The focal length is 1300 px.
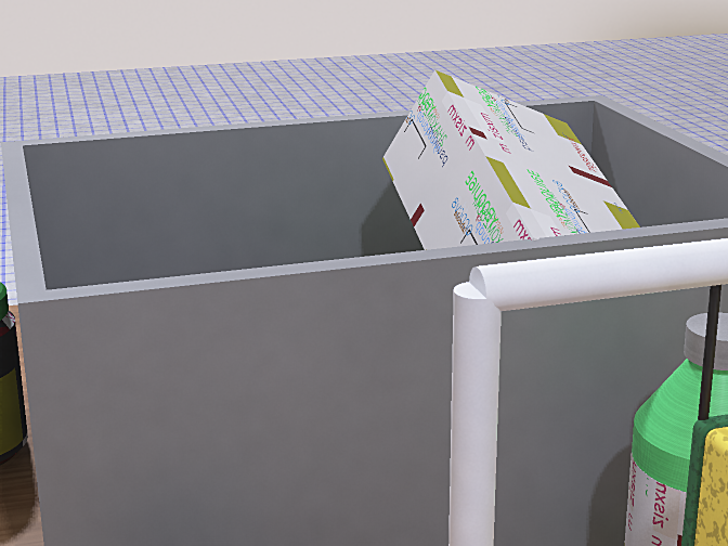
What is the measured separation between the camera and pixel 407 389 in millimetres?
577

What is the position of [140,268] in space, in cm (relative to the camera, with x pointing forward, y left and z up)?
(78.4, 13.6, 0.3)

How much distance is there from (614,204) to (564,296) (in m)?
0.345

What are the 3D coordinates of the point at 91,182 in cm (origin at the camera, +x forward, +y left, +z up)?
(75.8, 16.0, 5.3)

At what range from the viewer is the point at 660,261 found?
345 millimetres

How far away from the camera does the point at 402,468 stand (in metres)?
0.590

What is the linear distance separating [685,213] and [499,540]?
23.0cm

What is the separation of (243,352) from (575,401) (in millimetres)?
162

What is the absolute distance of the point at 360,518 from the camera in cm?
59.3

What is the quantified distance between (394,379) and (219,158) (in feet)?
0.830

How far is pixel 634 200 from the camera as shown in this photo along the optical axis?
79.3 centimetres

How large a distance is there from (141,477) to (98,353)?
0.061 meters

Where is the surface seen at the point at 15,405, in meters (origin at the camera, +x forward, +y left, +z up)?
(0.732, 0.197, -0.075)

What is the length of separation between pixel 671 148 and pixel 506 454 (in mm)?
235

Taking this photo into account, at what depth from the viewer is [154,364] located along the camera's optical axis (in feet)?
1.766

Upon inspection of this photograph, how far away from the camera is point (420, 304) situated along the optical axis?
564mm

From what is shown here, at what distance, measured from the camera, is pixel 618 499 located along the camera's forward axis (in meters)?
0.631

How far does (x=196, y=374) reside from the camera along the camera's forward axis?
0.545 metres
